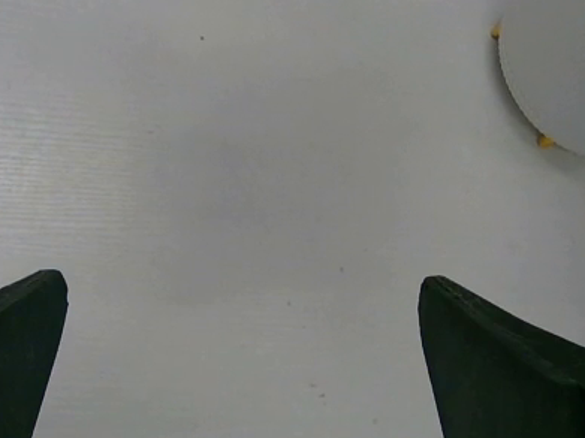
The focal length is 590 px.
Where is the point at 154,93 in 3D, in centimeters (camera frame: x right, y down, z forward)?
(-8.0, -7.3, 33.5)

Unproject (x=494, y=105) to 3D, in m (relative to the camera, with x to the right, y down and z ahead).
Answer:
(0.144, -0.081, 0.425)

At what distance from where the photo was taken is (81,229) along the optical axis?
0.302 metres

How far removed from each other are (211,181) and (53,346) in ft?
0.661

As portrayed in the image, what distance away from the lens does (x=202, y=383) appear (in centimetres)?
30.7

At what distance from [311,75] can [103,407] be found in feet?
0.762

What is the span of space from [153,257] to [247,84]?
0.122 meters

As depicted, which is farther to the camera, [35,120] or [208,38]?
[208,38]

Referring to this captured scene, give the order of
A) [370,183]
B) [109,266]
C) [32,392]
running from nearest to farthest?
[32,392] → [109,266] → [370,183]

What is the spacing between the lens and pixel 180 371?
0.304m

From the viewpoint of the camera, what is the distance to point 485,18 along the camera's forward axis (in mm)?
442

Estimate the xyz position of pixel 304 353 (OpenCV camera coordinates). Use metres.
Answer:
(0.006, 0.076, 0.331)

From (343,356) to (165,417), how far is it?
0.106 meters

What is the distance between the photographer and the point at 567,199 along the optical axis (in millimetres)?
429

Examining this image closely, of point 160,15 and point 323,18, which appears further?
point 323,18

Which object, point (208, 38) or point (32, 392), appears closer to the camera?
point (32, 392)

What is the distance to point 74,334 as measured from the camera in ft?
0.949

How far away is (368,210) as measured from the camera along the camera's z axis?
367 mm

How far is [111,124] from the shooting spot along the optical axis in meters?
0.321

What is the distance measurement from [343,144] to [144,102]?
0.125 meters

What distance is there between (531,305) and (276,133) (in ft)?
0.672

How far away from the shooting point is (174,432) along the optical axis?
11.65 inches

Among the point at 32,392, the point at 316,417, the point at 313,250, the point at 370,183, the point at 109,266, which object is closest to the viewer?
the point at 32,392
